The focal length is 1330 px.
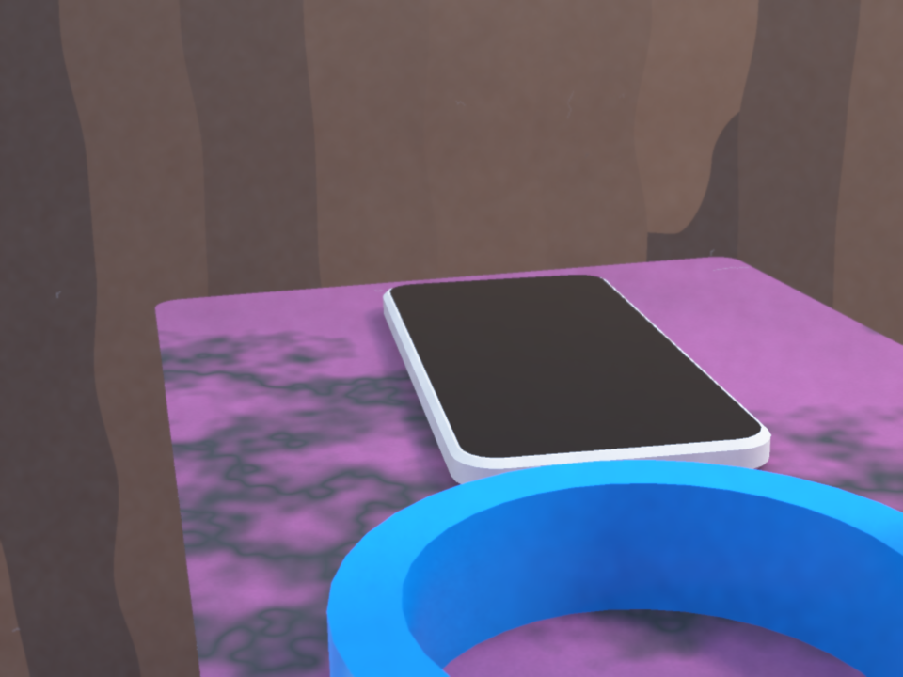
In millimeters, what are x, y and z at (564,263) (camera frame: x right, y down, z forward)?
(49, -32, 574)

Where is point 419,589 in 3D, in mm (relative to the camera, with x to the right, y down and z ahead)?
(-5, 38, 203)

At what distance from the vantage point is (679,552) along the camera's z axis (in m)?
0.229

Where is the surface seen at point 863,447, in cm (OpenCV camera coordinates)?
(9.4, 2.5, 30.3)

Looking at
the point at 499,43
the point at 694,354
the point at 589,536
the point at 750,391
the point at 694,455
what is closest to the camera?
the point at 589,536

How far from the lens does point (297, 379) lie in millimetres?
355

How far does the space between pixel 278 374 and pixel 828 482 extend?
5.87 inches

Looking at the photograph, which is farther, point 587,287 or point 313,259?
point 313,259

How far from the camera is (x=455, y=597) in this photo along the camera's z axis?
8.48 inches

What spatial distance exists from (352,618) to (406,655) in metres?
0.013

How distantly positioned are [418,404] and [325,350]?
54 millimetres

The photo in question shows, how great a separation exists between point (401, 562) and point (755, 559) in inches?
2.51

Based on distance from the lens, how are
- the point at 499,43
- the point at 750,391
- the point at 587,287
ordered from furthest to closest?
the point at 499,43 → the point at 587,287 → the point at 750,391

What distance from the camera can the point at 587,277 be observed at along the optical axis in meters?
0.418

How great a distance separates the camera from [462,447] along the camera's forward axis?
285 mm

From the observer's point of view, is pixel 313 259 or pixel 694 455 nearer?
pixel 694 455

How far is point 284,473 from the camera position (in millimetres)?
294

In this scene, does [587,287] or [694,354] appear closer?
[694,354]

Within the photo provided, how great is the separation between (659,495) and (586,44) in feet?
1.162

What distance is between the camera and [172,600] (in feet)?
1.917

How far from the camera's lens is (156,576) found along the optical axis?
1.902ft

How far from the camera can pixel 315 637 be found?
22.6cm

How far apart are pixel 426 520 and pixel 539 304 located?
18.4cm
